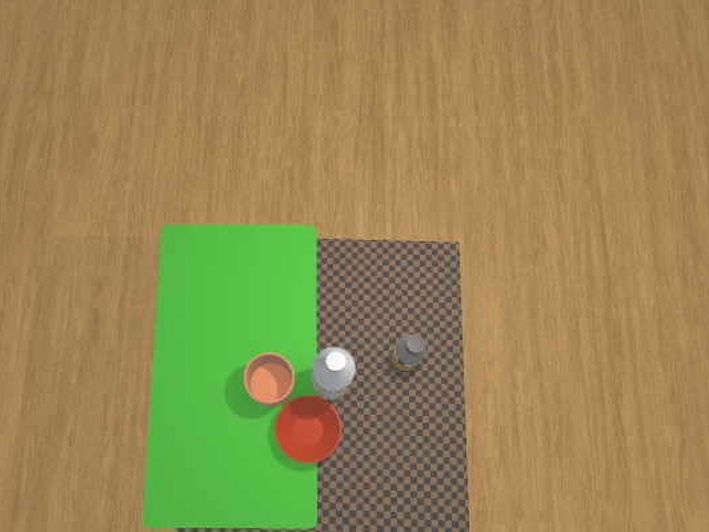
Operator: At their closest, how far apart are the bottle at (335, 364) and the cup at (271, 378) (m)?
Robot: 0.030 m
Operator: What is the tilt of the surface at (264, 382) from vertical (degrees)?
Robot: 90 deg
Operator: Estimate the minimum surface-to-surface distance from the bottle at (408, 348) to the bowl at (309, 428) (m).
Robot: 0.134 m
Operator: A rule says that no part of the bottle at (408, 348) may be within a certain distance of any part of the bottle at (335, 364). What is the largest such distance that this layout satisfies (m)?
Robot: 0.080 m
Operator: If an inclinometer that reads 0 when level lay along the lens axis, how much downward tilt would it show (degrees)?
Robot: 71 deg
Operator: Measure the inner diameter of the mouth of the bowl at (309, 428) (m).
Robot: 0.110 m
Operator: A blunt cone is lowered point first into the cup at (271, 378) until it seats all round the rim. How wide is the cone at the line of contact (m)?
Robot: 0.081 m
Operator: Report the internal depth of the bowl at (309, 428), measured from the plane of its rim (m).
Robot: 0.031 m
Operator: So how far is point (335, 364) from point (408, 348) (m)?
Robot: 0.143 m
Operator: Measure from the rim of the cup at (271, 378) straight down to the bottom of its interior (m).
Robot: 0.076 m
